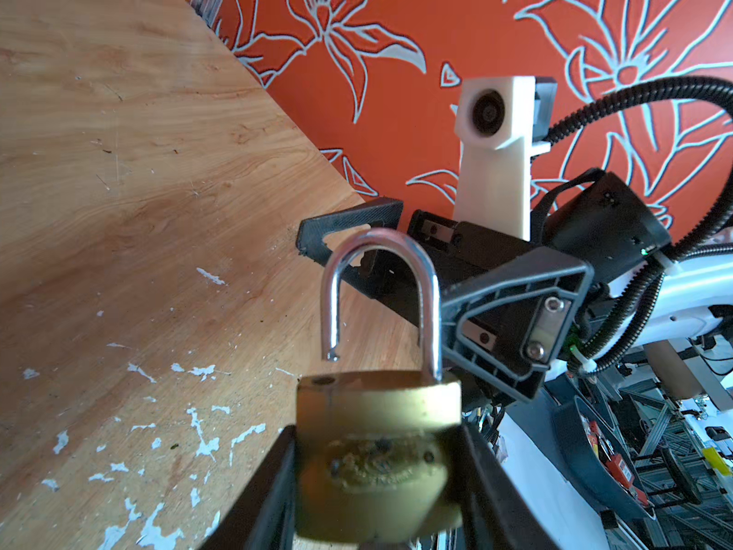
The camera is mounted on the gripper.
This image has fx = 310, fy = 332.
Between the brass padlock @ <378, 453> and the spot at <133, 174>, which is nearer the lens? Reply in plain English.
Of the spot at <133, 174> and the brass padlock @ <378, 453>, nearest the camera position is the brass padlock @ <378, 453>.
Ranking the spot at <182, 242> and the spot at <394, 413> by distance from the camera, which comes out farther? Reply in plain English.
Depth comparison of the spot at <182, 242> and the spot at <394, 413>: the farther is the spot at <182, 242>.
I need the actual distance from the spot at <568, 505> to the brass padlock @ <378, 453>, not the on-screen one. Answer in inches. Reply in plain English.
distance from the spot at <568, 505> to the brass padlock @ <378, 453> is roughly 27.2 inches
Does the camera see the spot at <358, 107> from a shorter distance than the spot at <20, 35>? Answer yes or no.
no
